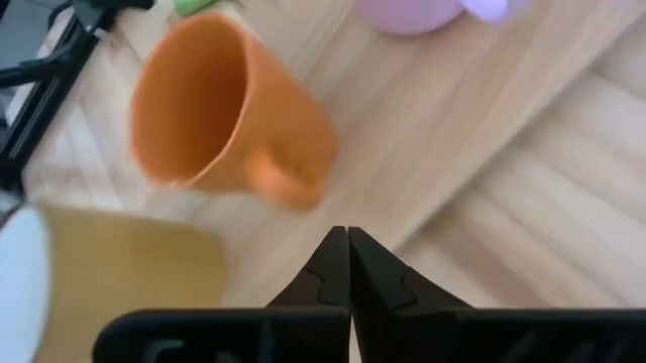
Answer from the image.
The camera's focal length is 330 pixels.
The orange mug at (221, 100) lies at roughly 20.3 cm from the camera.
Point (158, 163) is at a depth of 17.4 cm.
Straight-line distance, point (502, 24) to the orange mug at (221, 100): 16.6 cm.
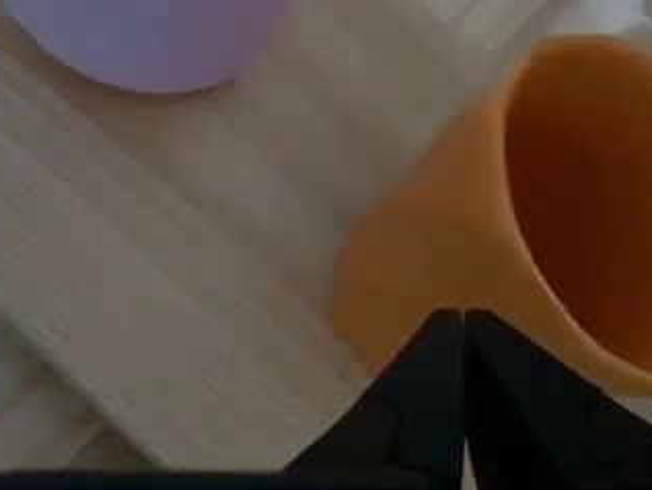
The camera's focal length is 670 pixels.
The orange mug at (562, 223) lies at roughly 21.5 cm from the camera.
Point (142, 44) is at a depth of 18.3 cm.
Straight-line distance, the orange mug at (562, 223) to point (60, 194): 15.4 cm.
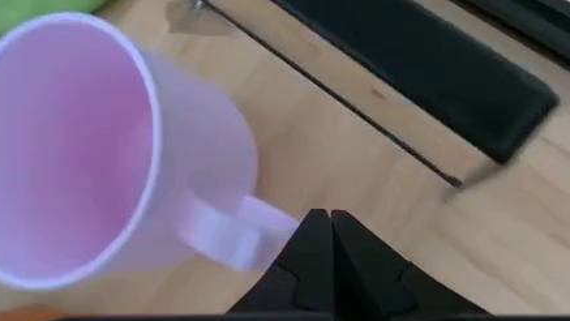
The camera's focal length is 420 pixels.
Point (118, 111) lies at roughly 19.2 cm from the camera.
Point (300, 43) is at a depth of 25.0 cm.
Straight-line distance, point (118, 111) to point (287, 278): 15.1 cm.
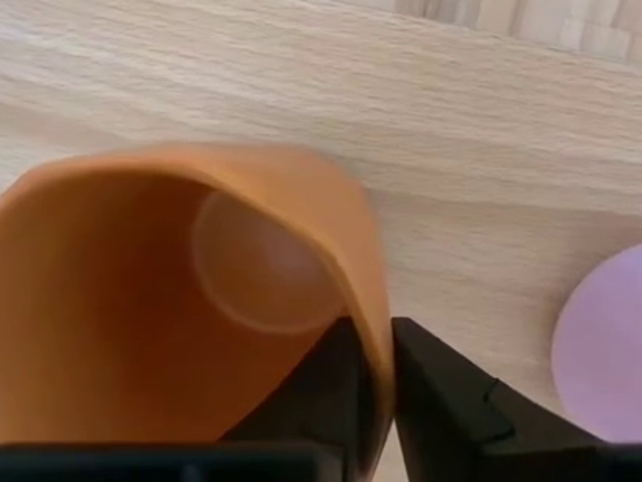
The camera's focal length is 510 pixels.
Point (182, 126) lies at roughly 17.9 cm from the camera.
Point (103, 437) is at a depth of 11.0 cm.
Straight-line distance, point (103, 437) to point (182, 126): 10.9 cm.
